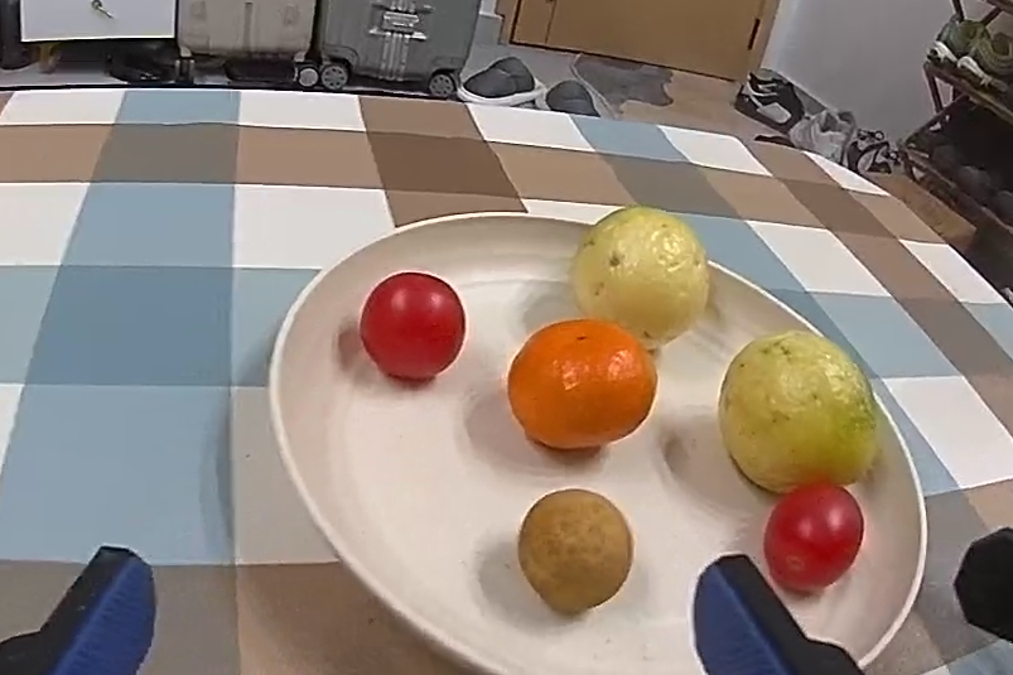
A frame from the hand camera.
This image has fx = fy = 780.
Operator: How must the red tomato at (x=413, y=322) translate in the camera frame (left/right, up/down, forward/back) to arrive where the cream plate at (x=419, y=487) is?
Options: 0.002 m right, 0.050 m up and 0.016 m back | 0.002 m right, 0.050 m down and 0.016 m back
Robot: 0.002 m right, 0.050 m down and 0.016 m back
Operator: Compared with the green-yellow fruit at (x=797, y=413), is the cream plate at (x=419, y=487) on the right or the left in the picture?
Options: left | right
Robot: left
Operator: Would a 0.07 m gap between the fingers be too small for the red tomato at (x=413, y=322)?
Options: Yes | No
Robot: No
